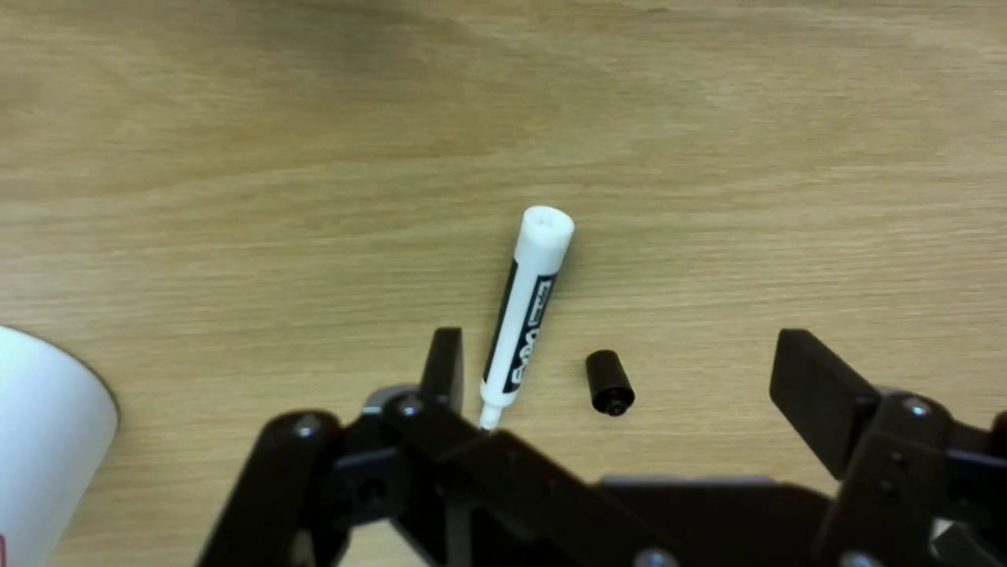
* **depth order the marker located at x=547, y=223 vs the small dark cap - farther:** the small dark cap
* **true length of the small dark cap:** 30 mm
* **distance the marker located at x=547, y=223 to the small dark cap located at x=614, y=396:** 86 mm
* **the small dark cap span across:** 17 mm
* **the marker located at x=547, y=223 width, estimated:** 16 mm
